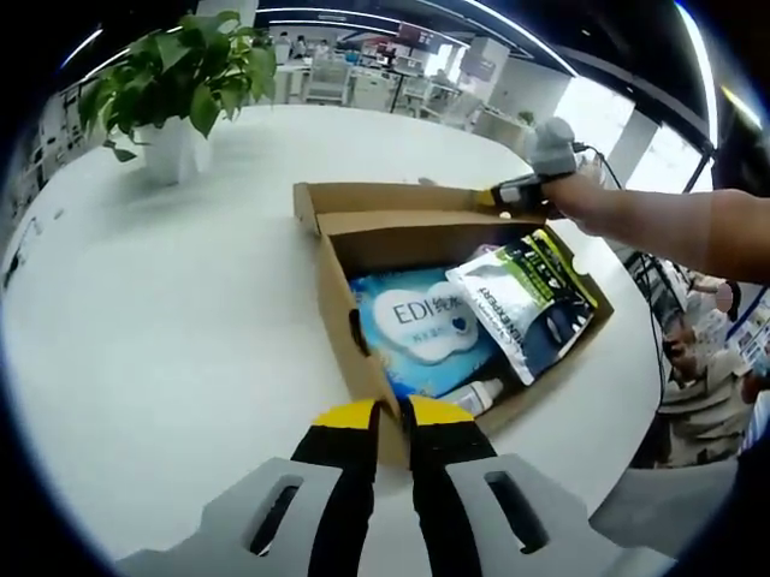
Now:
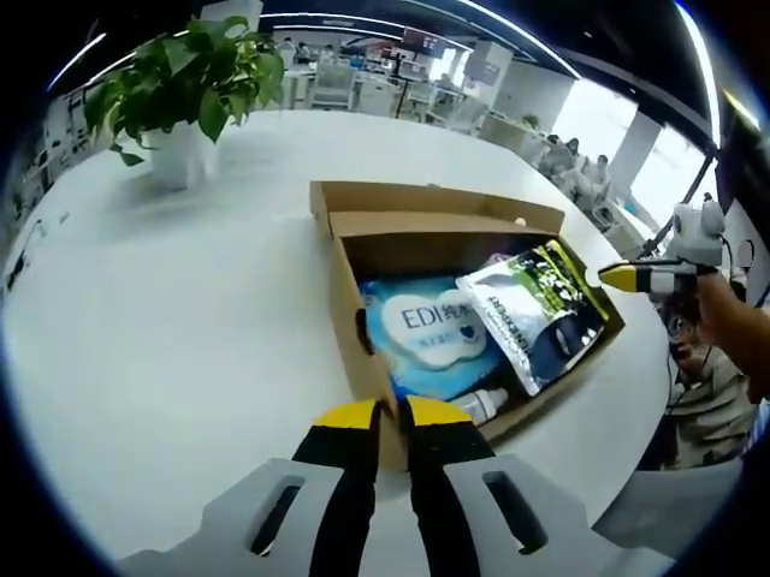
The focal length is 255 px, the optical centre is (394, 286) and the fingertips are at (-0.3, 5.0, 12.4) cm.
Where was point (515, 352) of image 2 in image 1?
[508, 342]
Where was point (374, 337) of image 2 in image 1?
[368, 335]
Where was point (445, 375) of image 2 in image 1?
[440, 369]
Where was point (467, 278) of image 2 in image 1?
[457, 270]
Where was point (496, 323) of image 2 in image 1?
[487, 314]
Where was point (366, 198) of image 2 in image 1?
[353, 197]
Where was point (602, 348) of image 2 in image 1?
[592, 334]
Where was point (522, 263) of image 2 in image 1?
[511, 254]
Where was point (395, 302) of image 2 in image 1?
[385, 297]
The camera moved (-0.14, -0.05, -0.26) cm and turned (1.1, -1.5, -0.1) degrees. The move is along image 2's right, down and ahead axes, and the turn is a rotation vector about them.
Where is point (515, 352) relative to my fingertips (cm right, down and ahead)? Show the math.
Same point in image 1: (508, 342)
Lens distortion: small
Corrected for the turn = (508, 342) rotated by (-1.1, 1.5, 0.1) degrees = (517, 348)
Shift in y = 348 - 352 = -4 px, too small to triangulate
Depth by eye ≈ 17.9 cm
Right of the camera ≈ 9.6 cm
Down from the camera ≈ 5.2 cm
Offset = (right, down, depth) - fingertips = (9.6, 5.2, 17.9) - (-0.3, 5.0, 12.4) = (9.9, 0.2, 5.5) cm
Between the fingers? no
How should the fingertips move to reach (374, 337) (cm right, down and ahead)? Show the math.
Same point in image 1: (368, 335)
Lens distortion: small
Corrected for the turn = (368, 335) rotated by (-1.1, 1.5, 0.1) degrees = (375, 340)
Shift in y = 340 - 337 = 3 px, too small to triangulate
Depth by eye ≈ 19.0 cm
Right of the camera = (x - centre x) · depth / focal length = (374 - 394) · 19.0 / 255 = -1.5 cm
Down from the camera = (y - centre y) · depth / focal length = (337 - 286) · 19.0 / 255 = 3.8 cm
Offset = (right, down, depth) - fingertips = (-1.5, 3.8, 19.0) - (-0.3, 5.0, 12.4) = (-1.2, -1.2, 6.6) cm
Between the fingers? no
